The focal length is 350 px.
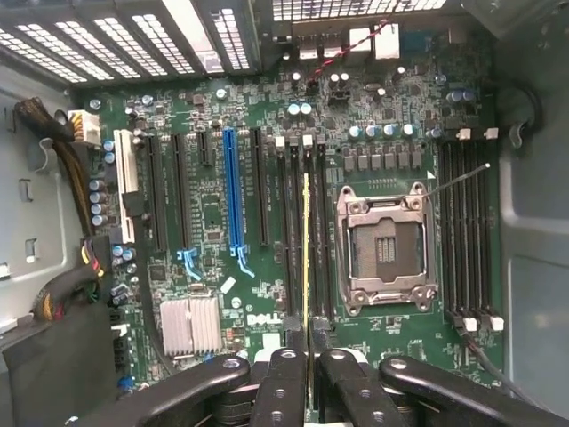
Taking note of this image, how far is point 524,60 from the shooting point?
230 mm

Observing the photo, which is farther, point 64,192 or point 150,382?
point 150,382

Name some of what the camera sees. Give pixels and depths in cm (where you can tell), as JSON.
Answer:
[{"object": "ram", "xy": [306, 258]}, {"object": "empty CPU socket", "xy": [387, 249], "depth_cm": 27.2}]

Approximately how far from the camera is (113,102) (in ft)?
0.89

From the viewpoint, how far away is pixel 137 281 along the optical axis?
0.28m

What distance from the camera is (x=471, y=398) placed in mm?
83

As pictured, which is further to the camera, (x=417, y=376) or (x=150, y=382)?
(x=150, y=382)

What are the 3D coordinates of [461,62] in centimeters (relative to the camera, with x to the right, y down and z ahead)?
(13.7, -11.9, 26.6)

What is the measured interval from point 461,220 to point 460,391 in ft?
0.69

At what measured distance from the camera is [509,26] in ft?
0.68

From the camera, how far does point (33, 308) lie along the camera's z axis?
8.39 inches

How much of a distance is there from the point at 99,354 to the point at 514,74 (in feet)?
1.15

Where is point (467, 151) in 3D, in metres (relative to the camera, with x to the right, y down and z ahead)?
(0.140, -0.051, 0.266)

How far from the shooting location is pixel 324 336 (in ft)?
0.43

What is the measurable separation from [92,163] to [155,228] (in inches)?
2.89

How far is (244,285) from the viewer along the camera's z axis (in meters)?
0.28

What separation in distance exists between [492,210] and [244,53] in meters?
0.22
